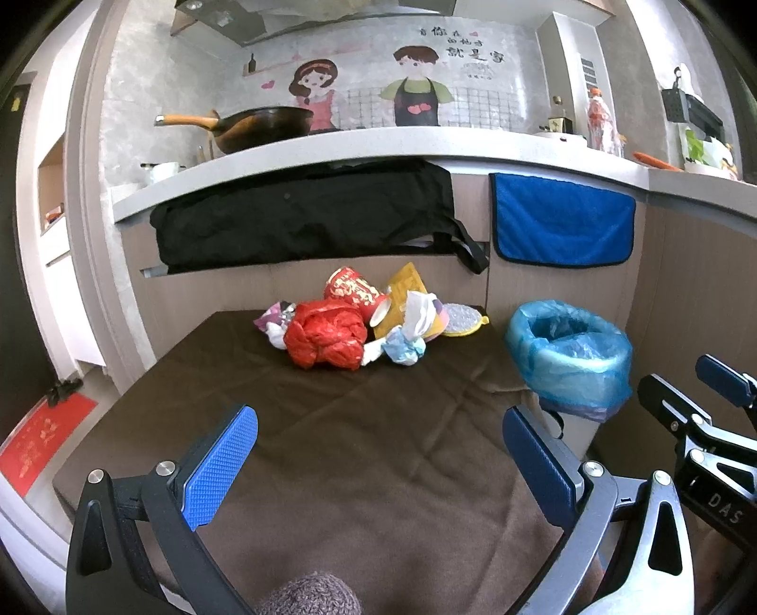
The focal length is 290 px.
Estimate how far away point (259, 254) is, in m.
0.53
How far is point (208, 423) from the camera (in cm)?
28.4
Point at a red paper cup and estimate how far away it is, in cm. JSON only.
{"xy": [345, 285], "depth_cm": 41.0}
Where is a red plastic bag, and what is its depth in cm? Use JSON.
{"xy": [327, 331], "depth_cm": 36.1}
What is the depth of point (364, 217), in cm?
49.7
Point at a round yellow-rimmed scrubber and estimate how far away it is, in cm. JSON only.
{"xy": [466, 319], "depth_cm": 46.9}
